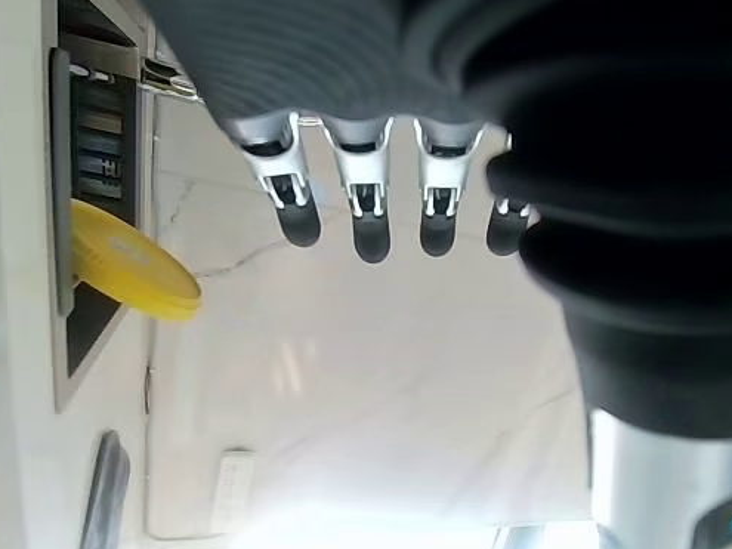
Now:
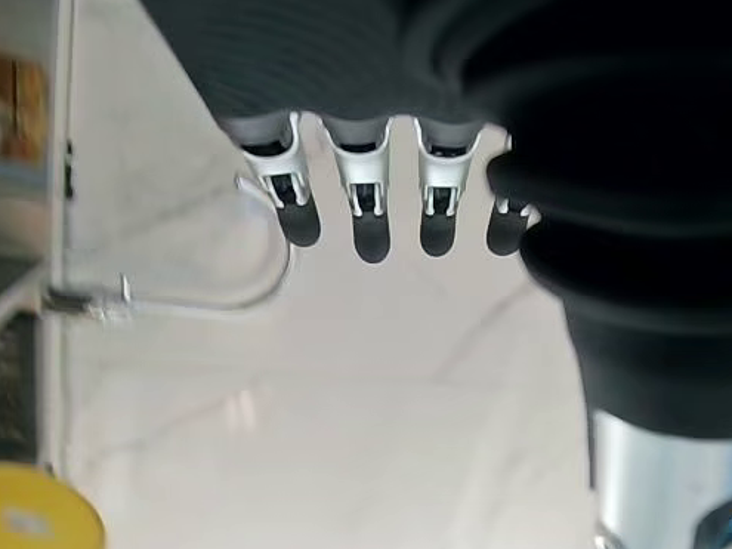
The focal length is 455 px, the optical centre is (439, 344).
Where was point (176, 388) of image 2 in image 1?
[247, 211]
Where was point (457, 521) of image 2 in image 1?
[516, 394]
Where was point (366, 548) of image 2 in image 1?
[426, 411]
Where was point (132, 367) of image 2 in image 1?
[206, 183]
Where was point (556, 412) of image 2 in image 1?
hidden
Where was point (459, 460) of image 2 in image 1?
[519, 326]
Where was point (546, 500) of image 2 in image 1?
hidden
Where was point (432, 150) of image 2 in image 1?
on the gripper
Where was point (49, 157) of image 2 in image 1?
out of view
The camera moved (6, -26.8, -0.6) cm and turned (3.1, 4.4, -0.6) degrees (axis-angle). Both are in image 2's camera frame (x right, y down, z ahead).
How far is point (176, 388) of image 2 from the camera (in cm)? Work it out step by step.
In image 1: (247, 211)
Lens distortion: small
With the camera's turn undone = (247, 211) rotated by (-3.1, -4.4, 0.6) degrees = (209, 231)
Parallax in y = 231 - 388 = -157 px
Pixels from centre = 231 - 344 = -113 px
Depth = (focal length × move down - pixels from centre × move ahead) / parallax = (455 × (-26.8) - (-113) × (-0.6)) / (-157) = (-12194 - 67.8) / (-157) = -12261.8 / (-157) = 78.1 cm
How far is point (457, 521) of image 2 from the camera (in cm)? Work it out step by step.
In image 1: (516, 394)
Lens distortion: small
With the camera's turn undone = (516, 394) rotated by (-3.1, -4.4, 0.6) degrees = (480, 419)
Parallax in y = 419 - 521 = -102 px
Pixels from centre = 419 - 344 = 75 px
Depth = (focal length × move down - pixels from centre × move ahead) / parallax = (455 × (-26.8) - 75 × (-0.6)) / (-102) = (-12194 - (-45)) / (-102) = -12149 / (-102) = 119.1 cm
